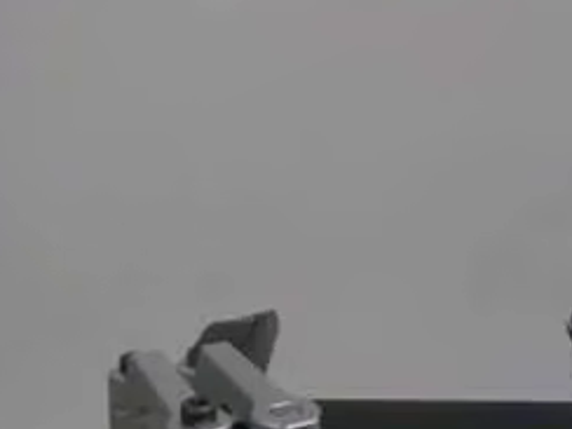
larger camera distance point (x=19, y=322) or point (x=488, y=41): point (x=19, y=322)
viewer distance to point (x=481, y=99) (mm): 460
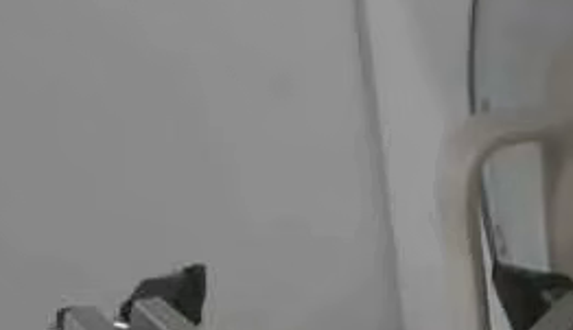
larger camera distance point (x=117, y=256) or point (x=539, y=88): point (x=117, y=256)
viewer distance to point (x=274, y=307) (mm): 609
